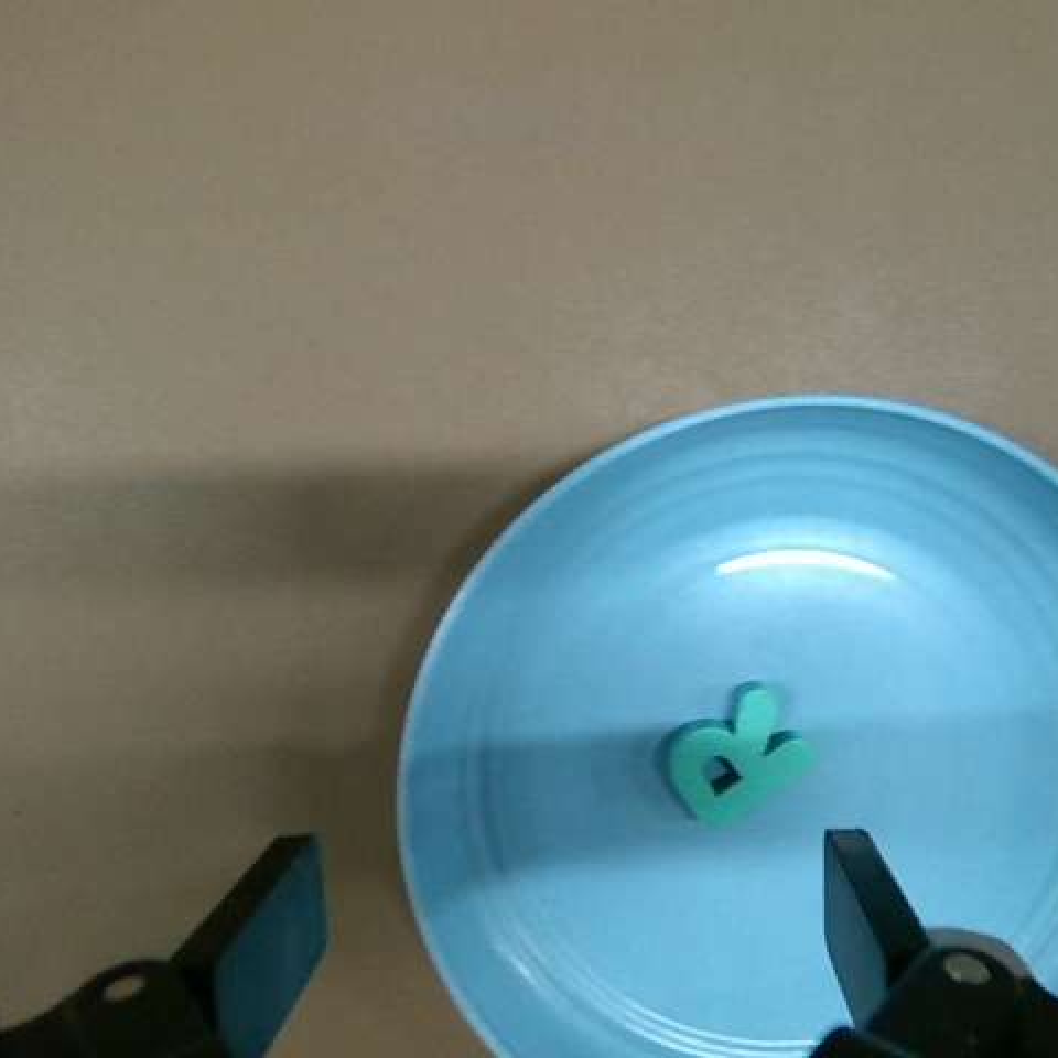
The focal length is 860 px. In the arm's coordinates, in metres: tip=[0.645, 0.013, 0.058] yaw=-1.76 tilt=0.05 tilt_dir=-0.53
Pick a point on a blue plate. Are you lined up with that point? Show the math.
Blue plate: at (970, 649)
Where the gripper would land: (584, 748)
Error right in the image ≈ 0.101 m
Error up in the image ≈ 0.023 m
Image right, in the arm's axes = (cos(yaw), sin(yaw)) = (cos(-1.76), sin(-1.76)) = (-0.188, -0.982)
Image up, in the arm's axes = (-sin(yaw), cos(yaw)) = (0.982, -0.188)
Move = error right * image right + error up * image up = 0.101 * (-0.188, -0.982) + 0.023 * (0.982, -0.188) = (0.004, -0.104) m
Goal = tip + move = (0.645, 0.013) + (0.004, -0.104) = (0.649, -0.091) m
Length of the move = sqrt(0.004^2 + (-0.104)^2) = 0.104 m
Lined up (within 0.02 m)? 0.104 >= 0.02, so no
